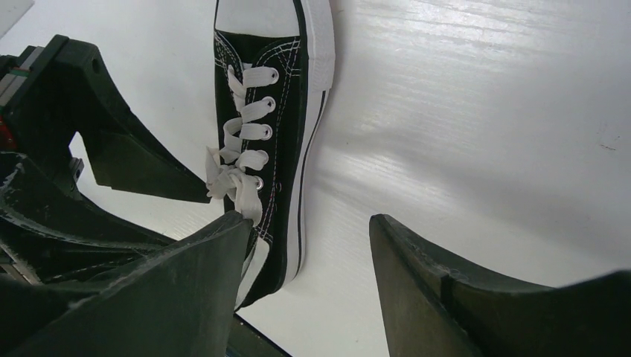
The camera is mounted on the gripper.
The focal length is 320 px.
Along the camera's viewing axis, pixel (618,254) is 15.5 cm out.
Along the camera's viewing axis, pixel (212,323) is 10.1 cm out.
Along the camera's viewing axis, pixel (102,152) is 19.2 cm out.
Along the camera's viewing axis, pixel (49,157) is 15.9 cm out.
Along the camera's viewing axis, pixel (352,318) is 25.9 cm out.
